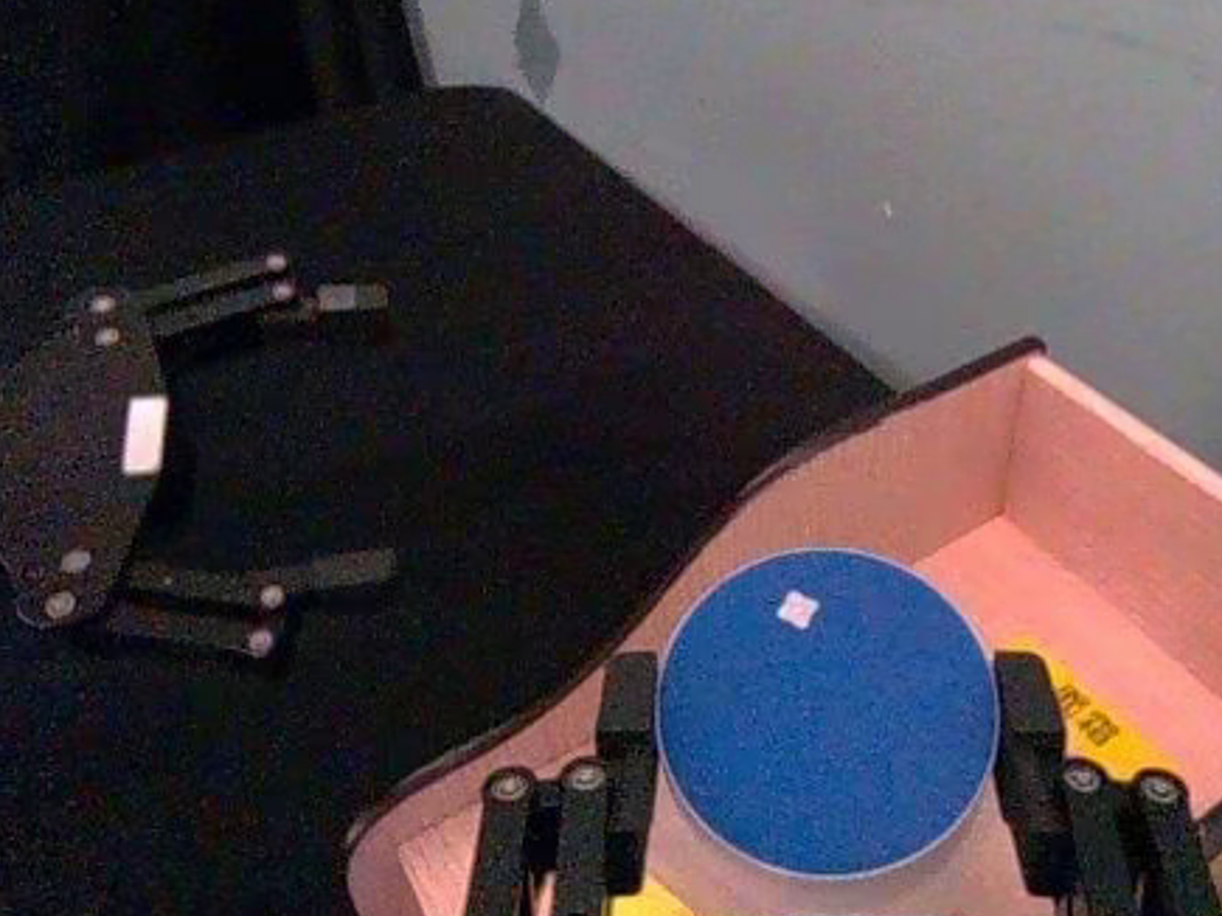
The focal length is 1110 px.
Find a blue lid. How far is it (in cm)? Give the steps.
Location: (827, 709)
Edges: (827, 552), (827, 875)
Span in the image = 875 − 552 = 323 px
True span ≈ 4.4 cm
Depth = focal length × true span ÷ span in the image = 1110 × 4.4 ÷ 323 = 15.1 cm
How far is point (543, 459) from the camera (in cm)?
45.4
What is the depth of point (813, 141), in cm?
48.6
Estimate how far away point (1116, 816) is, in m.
0.135
